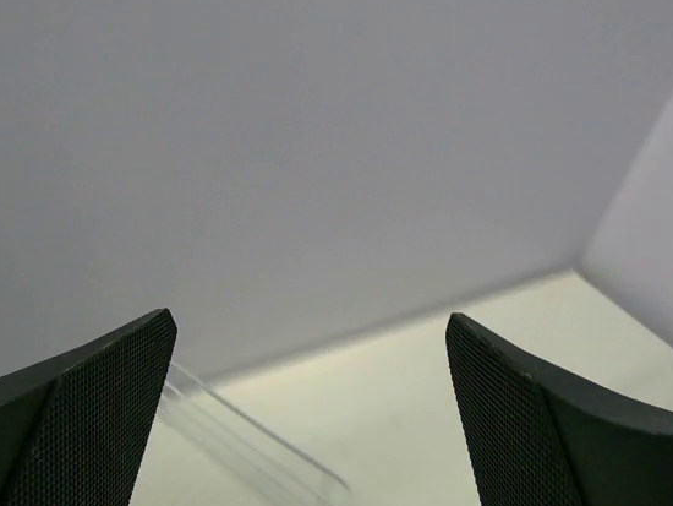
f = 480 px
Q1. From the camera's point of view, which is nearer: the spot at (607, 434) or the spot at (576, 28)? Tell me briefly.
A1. The spot at (607, 434) is closer to the camera.

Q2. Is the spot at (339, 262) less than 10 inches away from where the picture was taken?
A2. no

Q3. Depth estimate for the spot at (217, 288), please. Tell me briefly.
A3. Approximately 21.5 inches.

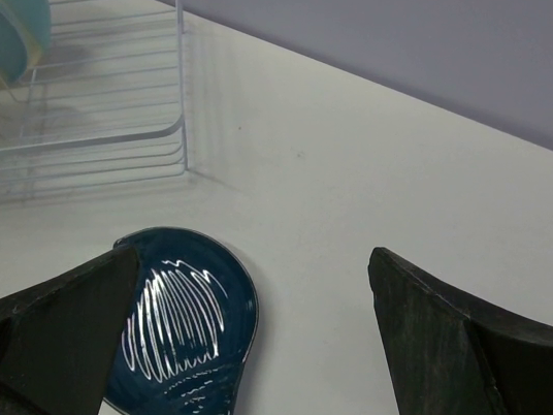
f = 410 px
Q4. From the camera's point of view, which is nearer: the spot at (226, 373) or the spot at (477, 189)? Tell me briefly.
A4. The spot at (226, 373) is closer to the camera.

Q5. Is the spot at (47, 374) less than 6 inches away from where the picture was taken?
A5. yes

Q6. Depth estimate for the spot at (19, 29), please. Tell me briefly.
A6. Approximately 17.2 inches.

